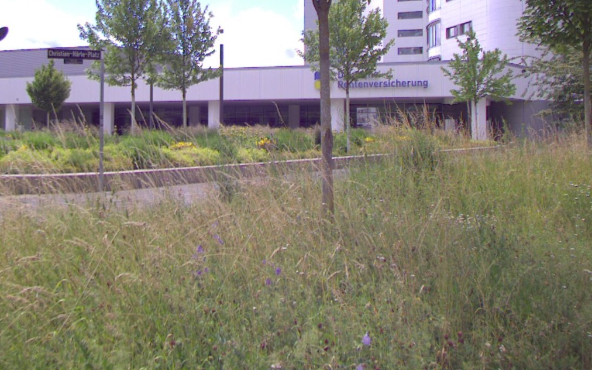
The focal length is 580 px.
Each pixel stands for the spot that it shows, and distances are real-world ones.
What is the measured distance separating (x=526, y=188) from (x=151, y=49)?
1459 centimetres

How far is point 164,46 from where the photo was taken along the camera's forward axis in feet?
65.4

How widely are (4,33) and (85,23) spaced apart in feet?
167

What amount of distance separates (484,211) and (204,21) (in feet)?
58.4

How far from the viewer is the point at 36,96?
130ft

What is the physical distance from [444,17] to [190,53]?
37.1m

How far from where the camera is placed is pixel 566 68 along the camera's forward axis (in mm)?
18948

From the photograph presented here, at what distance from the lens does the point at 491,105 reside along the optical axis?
152 ft

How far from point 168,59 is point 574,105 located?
1386 centimetres

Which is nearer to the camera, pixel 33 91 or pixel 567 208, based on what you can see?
pixel 567 208

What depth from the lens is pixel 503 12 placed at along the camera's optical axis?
47.1 m

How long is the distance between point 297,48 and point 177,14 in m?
4.80

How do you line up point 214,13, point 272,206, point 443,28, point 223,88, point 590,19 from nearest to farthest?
point 272,206, point 590,19, point 214,13, point 223,88, point 443,28

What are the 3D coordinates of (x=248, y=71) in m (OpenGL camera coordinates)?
(-3.72, 8.37, -44.23)

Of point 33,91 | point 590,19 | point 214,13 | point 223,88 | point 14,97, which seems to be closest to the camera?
point 590,19

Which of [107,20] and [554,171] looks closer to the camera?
[554,171]

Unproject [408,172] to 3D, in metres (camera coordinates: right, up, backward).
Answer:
(1.54, 0.17, -8.38)

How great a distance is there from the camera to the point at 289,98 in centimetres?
4584

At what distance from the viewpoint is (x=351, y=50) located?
66.9 ft

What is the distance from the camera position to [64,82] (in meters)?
39.9

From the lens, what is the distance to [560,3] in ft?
41.0

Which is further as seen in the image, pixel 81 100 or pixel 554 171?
pixel 81 100

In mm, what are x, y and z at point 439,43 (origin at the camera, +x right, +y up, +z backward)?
(13122, 12651, -54805)
